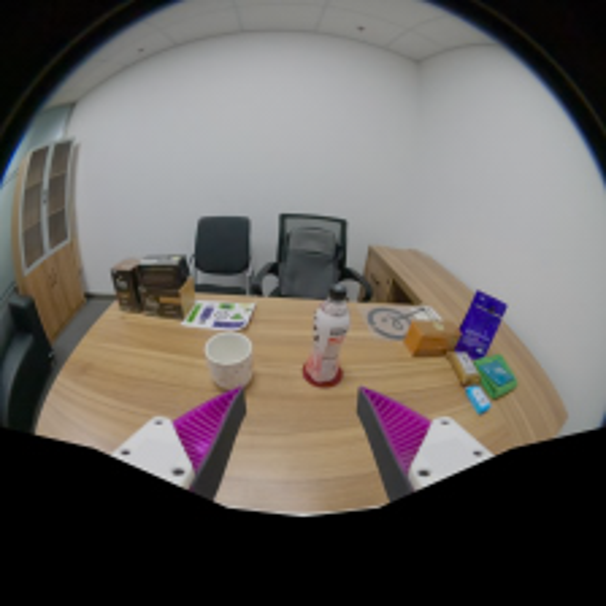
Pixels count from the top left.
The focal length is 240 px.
Input: What depth would a depth sensor at the camera report for point 409,339?
A: 0.1 m
B: 0.2 m
C: 0.3 m
D: 0.6 m
Output: D
Input: Is point 258,228 more remote from the camera than point 472,261?
A: No
B: Yes
Output: B
Input: If I drew a straight line from point 409,339 to point 206,282, how long would it be?
A: 0.9 m
B: 1.6 m
Output: B
Input: What's the depth to point 133,217?
A: 2.2 m
B: 4.9 m
C: 3.3 m
D: 1.5 m
Output: D
